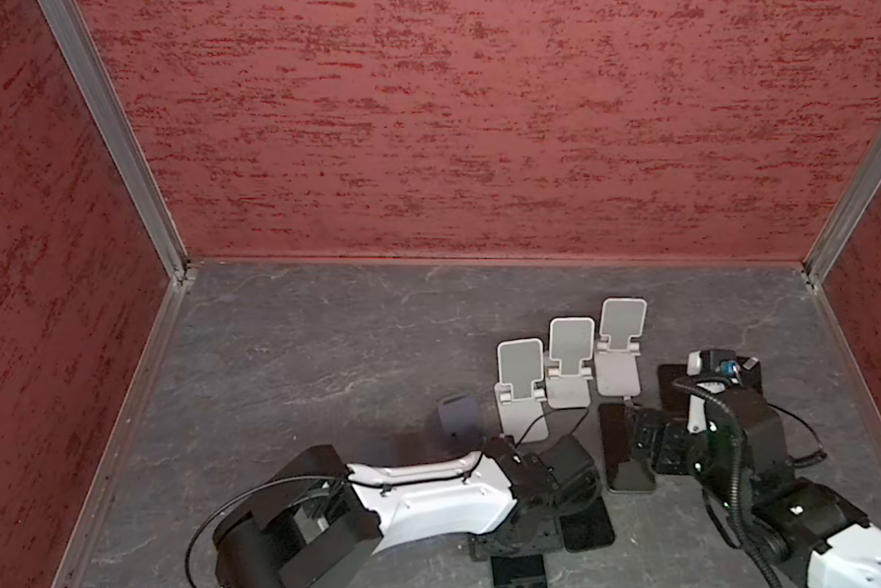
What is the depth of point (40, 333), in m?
0.884
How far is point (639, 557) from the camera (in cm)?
89.5
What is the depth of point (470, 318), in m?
1.156
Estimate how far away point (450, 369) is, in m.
1.091
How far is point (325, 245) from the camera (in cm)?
123.8
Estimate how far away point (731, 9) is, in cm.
89.8
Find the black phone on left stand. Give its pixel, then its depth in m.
(612, 451), 0.980 m
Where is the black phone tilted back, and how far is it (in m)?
(580, 535), 0.891 m
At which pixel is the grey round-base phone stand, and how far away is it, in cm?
(458, 417), 95.5 cm
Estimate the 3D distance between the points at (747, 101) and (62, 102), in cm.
98.8
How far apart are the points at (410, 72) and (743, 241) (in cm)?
67.8
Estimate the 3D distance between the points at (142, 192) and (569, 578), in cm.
90.9
